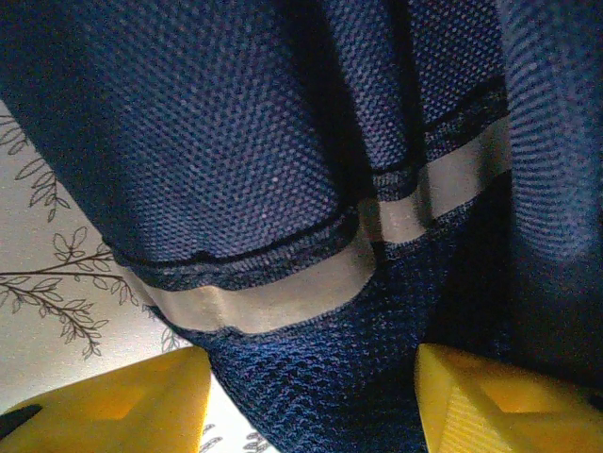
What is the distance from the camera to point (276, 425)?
0.307ft

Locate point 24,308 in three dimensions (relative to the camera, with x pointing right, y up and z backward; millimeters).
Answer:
(-66, -19, -86)

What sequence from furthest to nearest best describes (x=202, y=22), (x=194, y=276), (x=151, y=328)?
(x=151, y=328) > (x=194, y=276) > (x=202, y=22)

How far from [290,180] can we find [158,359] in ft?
0.17

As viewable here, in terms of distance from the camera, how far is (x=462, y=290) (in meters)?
0.09

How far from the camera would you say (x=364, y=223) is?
7.4cm

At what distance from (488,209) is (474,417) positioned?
43mm

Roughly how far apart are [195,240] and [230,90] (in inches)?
1.11

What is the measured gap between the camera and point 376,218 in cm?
7.5

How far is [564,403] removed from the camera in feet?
0.20

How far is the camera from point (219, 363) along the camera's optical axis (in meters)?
0.09

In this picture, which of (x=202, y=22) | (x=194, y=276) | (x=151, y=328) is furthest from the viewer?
(x=151, y=328)

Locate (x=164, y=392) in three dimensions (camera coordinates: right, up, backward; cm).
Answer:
(-2.6, -3.1, -6.8)

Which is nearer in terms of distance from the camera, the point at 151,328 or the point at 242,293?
the point at 242,293

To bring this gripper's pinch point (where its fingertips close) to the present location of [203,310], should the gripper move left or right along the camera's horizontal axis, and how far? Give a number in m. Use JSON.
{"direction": "left", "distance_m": 0.024}

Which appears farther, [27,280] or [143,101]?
[27,280]

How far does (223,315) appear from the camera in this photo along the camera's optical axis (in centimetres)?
7.8

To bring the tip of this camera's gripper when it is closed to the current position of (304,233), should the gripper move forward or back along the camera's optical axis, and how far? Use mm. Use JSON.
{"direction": "back", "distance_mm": 25}

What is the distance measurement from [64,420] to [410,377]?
7.4 cm

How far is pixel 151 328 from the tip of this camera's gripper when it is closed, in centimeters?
5.0

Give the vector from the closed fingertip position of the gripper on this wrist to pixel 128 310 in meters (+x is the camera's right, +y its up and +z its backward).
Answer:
(-0.051, 0.011, -0.009)

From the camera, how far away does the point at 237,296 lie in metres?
0.07

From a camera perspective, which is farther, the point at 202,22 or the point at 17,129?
the point at 17,129

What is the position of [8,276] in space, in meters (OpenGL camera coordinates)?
(-0.067, -0.011, -0.082)

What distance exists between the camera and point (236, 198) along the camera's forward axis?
0.210 ft

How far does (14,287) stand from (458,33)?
10.6 centimetres

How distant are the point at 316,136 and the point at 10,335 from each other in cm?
8.5
